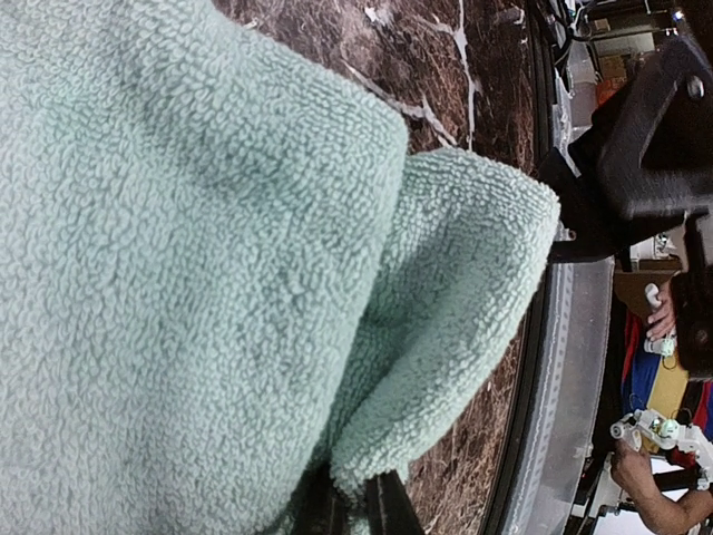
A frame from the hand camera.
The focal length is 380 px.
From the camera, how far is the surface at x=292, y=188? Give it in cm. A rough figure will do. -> 7 centimeters.
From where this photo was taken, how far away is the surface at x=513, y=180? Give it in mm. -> 80 millimeters.
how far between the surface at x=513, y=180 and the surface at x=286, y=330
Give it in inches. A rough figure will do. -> 2 inches.
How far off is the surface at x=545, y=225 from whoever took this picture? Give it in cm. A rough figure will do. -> 8 centimeters.
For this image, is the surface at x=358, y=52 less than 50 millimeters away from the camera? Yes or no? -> No.
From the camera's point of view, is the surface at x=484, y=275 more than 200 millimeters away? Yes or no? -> No.
